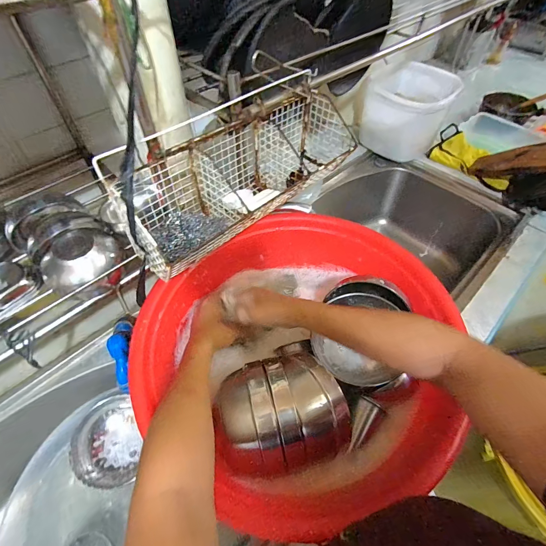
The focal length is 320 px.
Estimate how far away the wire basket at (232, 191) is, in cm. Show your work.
Endpoints: (135, 233), (332, 101)
True size: about 34.7 cm
Apparent size = sqrt((332 - 135)^2 + (233 - 101)^2) = 237 px
Depth = focal length * true size / apparent size = 320 * 34.7 / 237 = 46.9 cm
